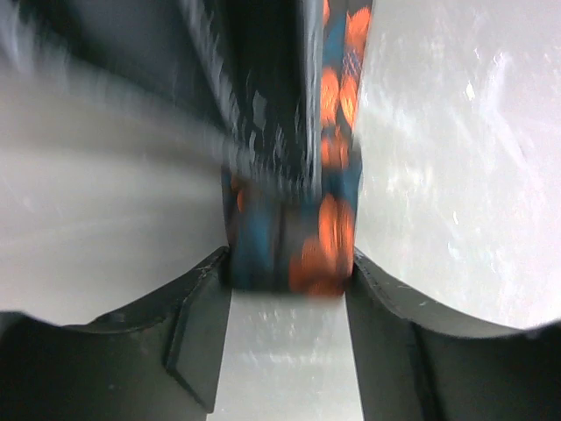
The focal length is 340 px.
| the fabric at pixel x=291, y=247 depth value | 5 inches |
